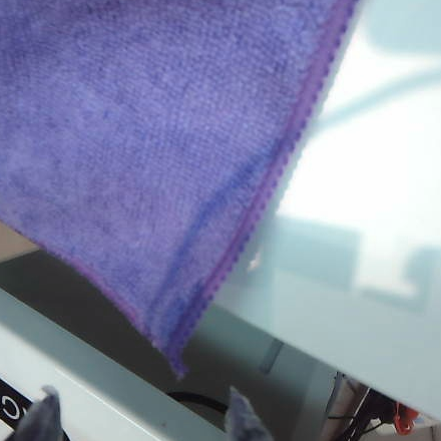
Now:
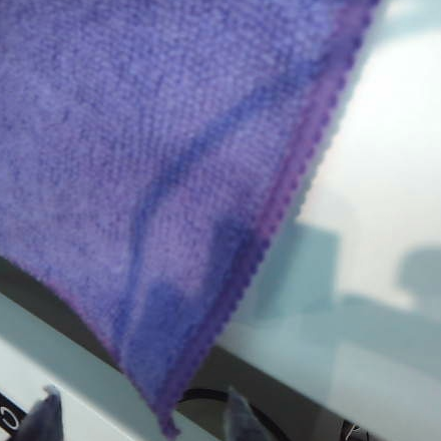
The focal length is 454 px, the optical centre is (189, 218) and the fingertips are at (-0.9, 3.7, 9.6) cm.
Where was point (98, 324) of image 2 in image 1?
[117, 291]
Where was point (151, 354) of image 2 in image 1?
[165, 306]
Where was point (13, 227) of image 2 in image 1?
[46, 210]
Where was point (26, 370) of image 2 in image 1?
[31, 359]
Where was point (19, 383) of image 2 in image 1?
[24, 373]
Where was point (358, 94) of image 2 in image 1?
[332, 94]
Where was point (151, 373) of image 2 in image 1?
[165, 320]
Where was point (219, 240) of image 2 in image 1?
[225, 210]
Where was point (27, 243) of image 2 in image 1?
[56, 225]
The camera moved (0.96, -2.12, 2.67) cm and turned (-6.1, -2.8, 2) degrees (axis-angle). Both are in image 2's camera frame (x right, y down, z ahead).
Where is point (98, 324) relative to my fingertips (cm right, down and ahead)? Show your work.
Same point in image 1: (117, 291)
Lens distortion: small
Corrected for the turn = (117, 291) rotated by (6.1, 2.8, -2) degrees = (142, 244)
Shift in y = 244 - 324 = -80 px
Pixels from centre = 244 - 218 = 26 px
Depth = (focal length * move down - pixels from centre * move ahead) / shift = (454 * (-2.12) - 26 * 2.67) / (-80) = (-962.48 - 69.42) / (-80) = -1031.9 / (-80) = 12.9 cm
Right of the camera = (x - centre x) * depth / focal length = (98 - 189) * 12.9 / 454 = -2.6 cm
Down from the camera = (y - centre y) * depth / focal length = (324 - 218) * 12.9 / 454 = 3.0 cm
From the fingertips = (right, down, depth) - fingertips = (-2.6, 3.0, 12.9) - (-0.9, 3.7, 9.6) = (-1.7, -0.7, 3.3) cm
Between the fingers? no
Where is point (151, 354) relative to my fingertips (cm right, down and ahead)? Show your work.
Same point in image 1: (165, 306)
Lens distortion: small
Corrected for the turn = (165, 306) rotated by (6.1, 2.8, -2) degrees = (190, 257)
Shift in y = 257 - 354 = -97 px
Pixels from centre = 257 - 218 = 39 px
Depth = (focal length * move down - pixels from centre * move ahead) / shift = (454 * (-2.12) - 39 * 2.67) / (-97) = (-962.48 - 104.13) / (-97) = -1066.61 / (-97) = 11.0 cm
Right of the camera = (x - centre x) * depth / focal length = (151 - 189) * 11.0 / 454 = -0.9 cm
Down from the camera = (y - centre y) * depth / focal length = (354 - 218) * 11.0 / 454 = 3.3 cm
From the fingertips = (right, down, depth) - fingertips = (-0.9, 3.3, 11.0) - (-0.9, 3.7, 9.6) = (0.0, -0.4, 1.4) cm
Between the fingers? maybe
